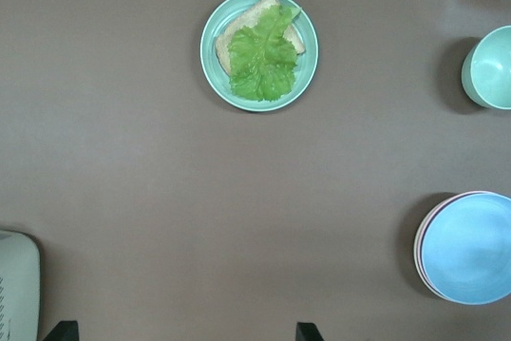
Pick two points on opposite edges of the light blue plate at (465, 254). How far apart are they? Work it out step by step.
Actual span: about 18.7 cm
Edges: (465, 197), (465, 303)
Apparent span = 303 - 197 = 106 px
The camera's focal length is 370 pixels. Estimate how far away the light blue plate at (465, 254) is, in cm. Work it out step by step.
Depth = focal length * actual span / apparent span = 370 * 18.7 / 106 = 65.3 cm
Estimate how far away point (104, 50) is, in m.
0.610
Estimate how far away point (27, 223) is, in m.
0.629
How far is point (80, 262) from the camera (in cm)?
63.7
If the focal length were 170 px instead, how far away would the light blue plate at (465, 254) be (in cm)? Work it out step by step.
Depth = focal length * actual span / apparent span = 170 * 18.7 / 106 = 30.0 cm
